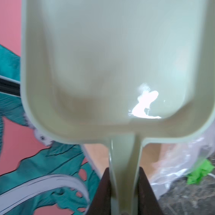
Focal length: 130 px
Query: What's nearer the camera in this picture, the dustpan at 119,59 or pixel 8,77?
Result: The dustpan at 119,59
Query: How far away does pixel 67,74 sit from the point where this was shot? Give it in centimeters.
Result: 9.9 centimeters
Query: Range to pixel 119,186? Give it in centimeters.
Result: 7.5 centimeters
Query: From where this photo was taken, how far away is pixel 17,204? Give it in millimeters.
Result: 374 millimeters
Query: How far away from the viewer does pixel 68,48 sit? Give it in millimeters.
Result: 96 millimeters
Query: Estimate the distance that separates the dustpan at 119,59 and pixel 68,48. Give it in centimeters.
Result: 3.8 centimeters
